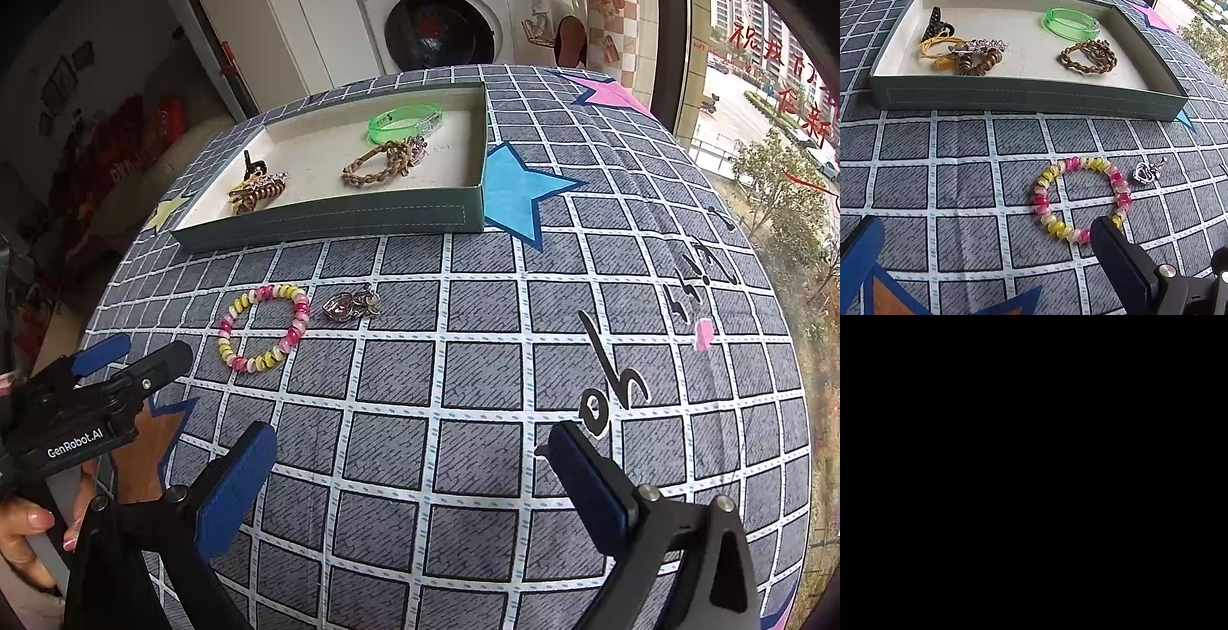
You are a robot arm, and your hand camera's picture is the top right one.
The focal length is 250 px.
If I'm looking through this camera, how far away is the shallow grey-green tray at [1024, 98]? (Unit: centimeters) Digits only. 18.8
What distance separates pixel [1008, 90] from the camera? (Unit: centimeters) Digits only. 17.9
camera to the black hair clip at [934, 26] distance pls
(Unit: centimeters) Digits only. 22.0
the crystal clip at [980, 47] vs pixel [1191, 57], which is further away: pixel [1191, 57]
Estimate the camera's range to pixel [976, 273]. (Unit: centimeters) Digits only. 12.8
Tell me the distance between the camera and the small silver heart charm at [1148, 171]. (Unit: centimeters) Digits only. 19.0
